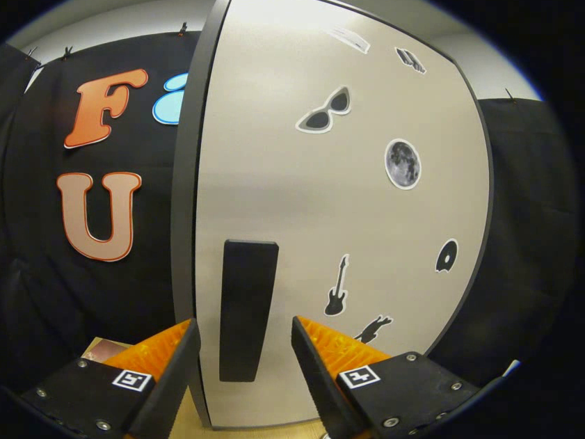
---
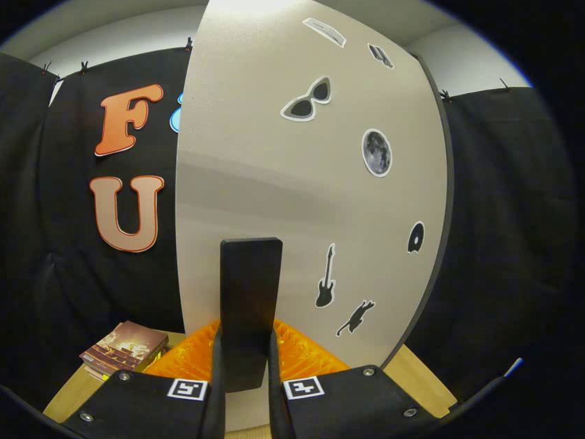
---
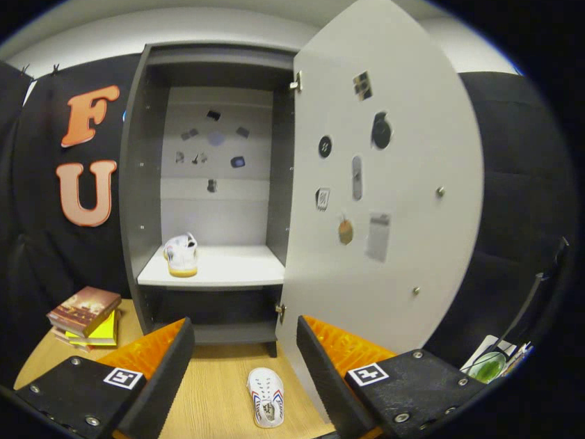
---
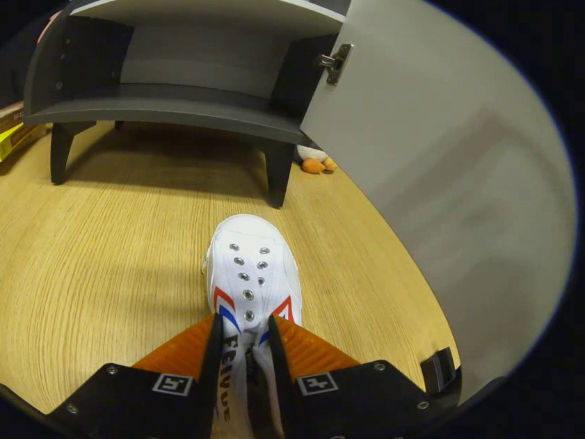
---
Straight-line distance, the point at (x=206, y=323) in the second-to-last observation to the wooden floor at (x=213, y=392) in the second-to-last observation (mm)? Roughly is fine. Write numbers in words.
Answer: Two hundred twenty millimetres
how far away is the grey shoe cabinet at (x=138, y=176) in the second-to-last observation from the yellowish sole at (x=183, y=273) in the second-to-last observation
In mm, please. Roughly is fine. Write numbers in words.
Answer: Two hundred fifty-seven millimetres
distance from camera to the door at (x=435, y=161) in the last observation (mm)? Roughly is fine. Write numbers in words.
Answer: One hundred fifteen millimetres
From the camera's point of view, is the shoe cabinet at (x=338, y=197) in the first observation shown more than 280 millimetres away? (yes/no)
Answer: No
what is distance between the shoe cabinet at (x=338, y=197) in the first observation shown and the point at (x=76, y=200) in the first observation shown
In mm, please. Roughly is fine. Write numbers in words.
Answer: Six hundred seventy-six millimetres
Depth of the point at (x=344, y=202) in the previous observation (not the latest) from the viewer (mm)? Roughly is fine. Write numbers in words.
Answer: Three hundred ten millimetres
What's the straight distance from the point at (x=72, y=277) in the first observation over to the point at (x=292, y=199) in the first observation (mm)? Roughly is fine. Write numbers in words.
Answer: Seven hundred seventy-eight millimetres
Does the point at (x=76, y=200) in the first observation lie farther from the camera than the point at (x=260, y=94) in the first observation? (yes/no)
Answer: Yes
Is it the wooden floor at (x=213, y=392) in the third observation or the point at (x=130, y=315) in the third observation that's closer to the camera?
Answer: The wooden floor at (x=213, y=392) in the third observation
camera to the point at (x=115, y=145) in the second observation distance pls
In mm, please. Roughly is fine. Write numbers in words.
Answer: Five hundred forty-eight millimetres
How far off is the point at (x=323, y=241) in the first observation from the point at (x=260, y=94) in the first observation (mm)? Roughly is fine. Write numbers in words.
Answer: One hundred twenty millimetres
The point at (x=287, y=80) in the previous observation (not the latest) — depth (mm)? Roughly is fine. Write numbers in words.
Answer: Five hundred thirty-two millimetres
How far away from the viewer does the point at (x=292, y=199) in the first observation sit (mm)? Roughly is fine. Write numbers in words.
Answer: One hundred forty-five millimetres
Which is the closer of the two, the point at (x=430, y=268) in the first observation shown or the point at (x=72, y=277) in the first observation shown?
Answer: The point at (x=430, y=268) in the first observation shown
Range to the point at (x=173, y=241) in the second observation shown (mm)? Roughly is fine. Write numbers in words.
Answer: Six hundred twenty-eight millimetres
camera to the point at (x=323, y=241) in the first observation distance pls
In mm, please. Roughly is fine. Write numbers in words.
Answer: One hundred fifty-six millimetres
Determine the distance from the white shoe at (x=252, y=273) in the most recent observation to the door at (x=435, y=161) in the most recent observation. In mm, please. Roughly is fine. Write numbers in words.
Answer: One hundred forty-eight millimetres
